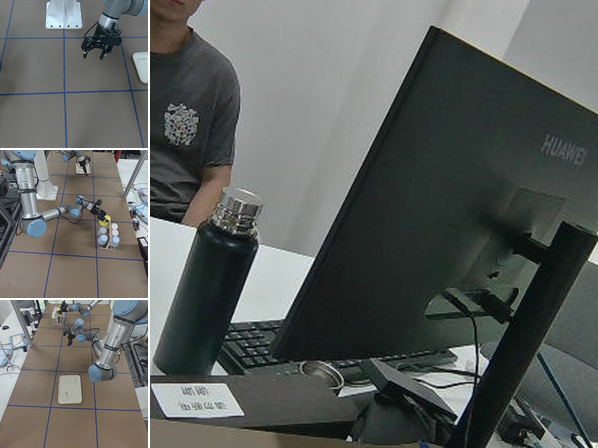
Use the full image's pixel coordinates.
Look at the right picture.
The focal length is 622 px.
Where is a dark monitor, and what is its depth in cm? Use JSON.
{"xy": [458, 213], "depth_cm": 59.8}
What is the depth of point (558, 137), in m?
0.64
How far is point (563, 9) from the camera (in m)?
1.78
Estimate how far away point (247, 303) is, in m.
0.96
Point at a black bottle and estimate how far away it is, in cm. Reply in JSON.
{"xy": [206, 285], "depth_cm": 67.4}
